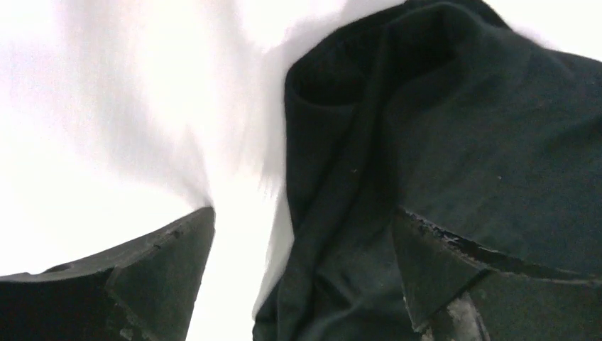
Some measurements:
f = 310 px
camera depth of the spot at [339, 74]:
131 millimeters
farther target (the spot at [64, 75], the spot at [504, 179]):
The spot at [504, 179]
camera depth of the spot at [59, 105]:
113 millimeters
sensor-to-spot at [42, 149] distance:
119 millimeters
